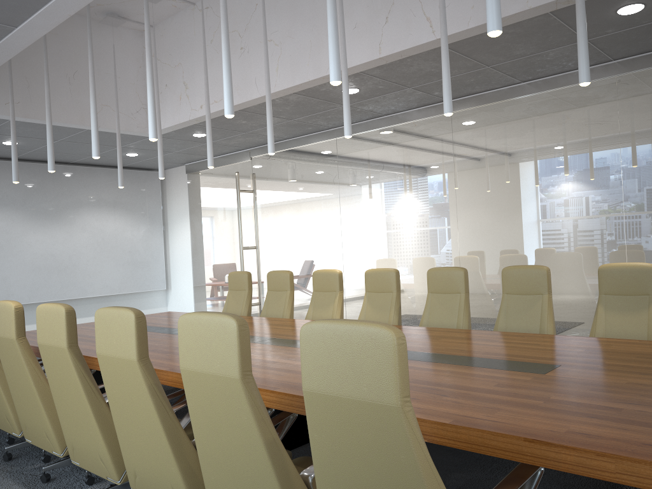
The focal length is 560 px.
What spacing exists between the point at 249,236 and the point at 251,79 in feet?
12.8

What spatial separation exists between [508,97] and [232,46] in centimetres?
345

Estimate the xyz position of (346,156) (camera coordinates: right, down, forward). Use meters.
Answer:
(0.31, -1.35, 8.66)

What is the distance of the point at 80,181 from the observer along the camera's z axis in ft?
34.8

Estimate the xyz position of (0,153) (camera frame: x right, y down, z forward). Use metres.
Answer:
(-5.36, -1.50, 9.31)

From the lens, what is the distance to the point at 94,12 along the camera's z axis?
7.59 metres

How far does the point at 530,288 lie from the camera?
501 cm

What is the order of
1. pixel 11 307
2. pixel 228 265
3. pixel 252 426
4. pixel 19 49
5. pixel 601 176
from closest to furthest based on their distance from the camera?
pixel 252 426 < pixel 11 307 < pixel 19 49 < pixel 601 176 < pixel 228 265

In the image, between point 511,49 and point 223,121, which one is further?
point 223,121

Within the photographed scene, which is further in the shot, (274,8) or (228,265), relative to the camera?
(228,265)

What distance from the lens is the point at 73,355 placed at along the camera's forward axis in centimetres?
340

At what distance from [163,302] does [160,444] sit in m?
9.48

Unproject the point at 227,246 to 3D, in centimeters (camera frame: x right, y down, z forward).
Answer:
(-185, 3, 1064)

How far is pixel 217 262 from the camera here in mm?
10858

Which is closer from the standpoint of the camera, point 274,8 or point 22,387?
point 22,387

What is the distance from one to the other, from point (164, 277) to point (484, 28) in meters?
8.79

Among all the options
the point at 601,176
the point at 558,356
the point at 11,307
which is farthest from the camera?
the point at 601,176

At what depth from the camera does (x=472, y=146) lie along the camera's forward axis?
7.25 metres

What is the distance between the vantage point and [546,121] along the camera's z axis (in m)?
6.62

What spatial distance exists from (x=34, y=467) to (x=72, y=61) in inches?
208

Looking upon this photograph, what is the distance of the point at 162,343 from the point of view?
4.99 metres

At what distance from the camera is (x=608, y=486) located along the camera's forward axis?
370 cm

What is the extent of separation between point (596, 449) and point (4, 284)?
9902mm
